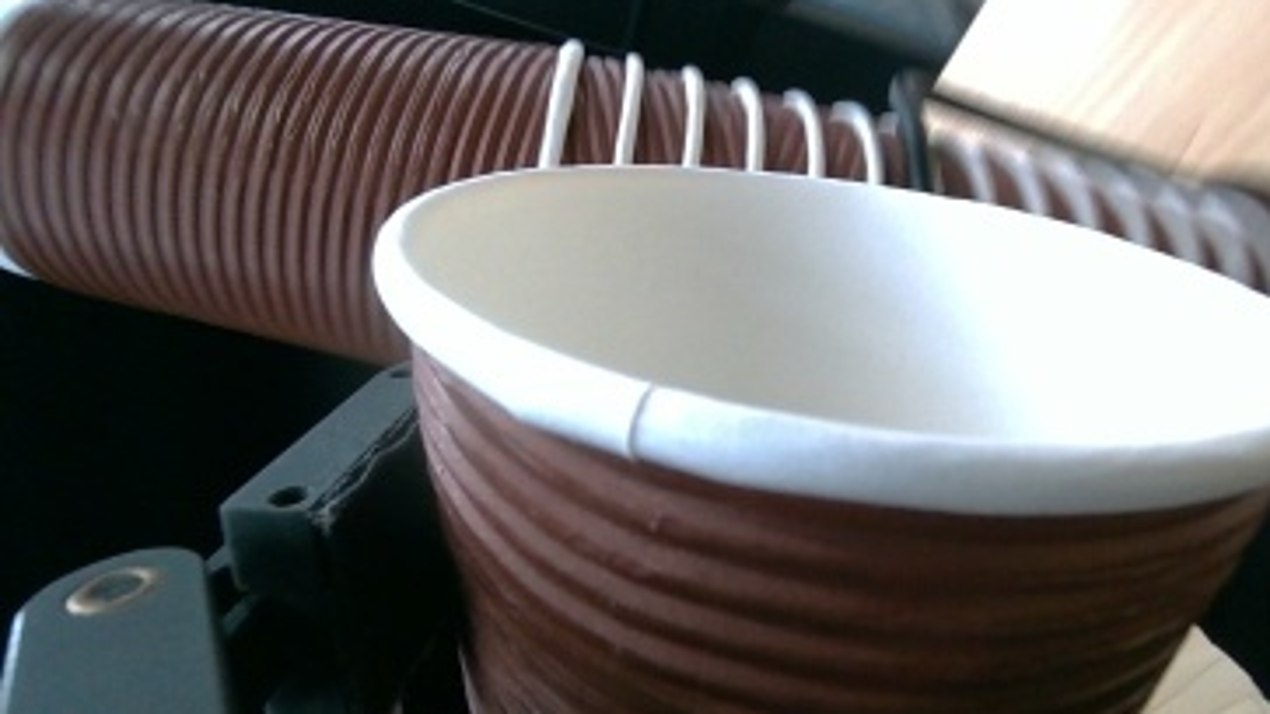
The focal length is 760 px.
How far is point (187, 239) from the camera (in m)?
0.146
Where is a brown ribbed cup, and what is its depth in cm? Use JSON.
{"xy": [711, 621], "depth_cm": 4.7}
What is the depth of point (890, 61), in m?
1.470
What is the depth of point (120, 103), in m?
0.140
